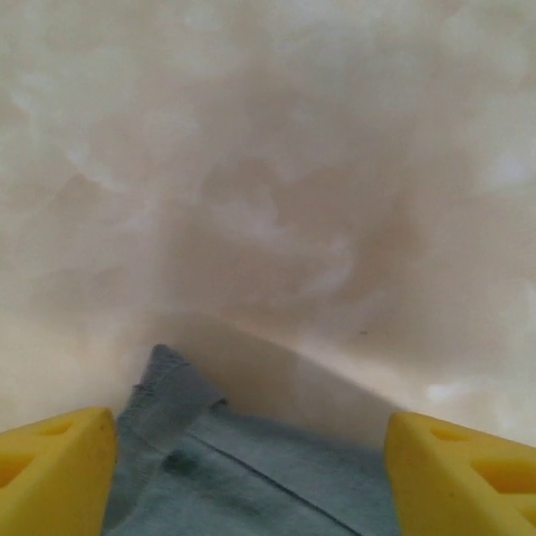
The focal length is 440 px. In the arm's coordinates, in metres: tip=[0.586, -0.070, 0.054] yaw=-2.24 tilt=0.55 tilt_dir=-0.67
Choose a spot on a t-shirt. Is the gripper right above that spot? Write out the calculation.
T-shirt: pixel (184, 452)
Spot straight below the gripper: (252, 402)
Offset right in the image ≈ -0.017 m
Offset up in the image ≈ -0.012 m
Image right, in the arm's axes = (cos(yaw), sin(yaw)) = (cos(-2.24), sin(-2.24)) = (-0.620, -0.784)
Image up, in the arm's axes = (-sin(yaw), cos(yaw)) = (0.784, -0.620)
Move = offset right × image right + offset up × image up = -0.017 × (-0.620, -0.784) + (-0.012) × (0.784, -0.620) = (0.001, 0.021) m
New position = tip + move = (0.586, -0.070) + (0.001, 0.021) = (0.587, -0.049) m
Distance to move = √(0.001² + 0.021²) = 0.021 m
Lined up (within 0.02 m)? 0.021 ≥ 0.02, so no
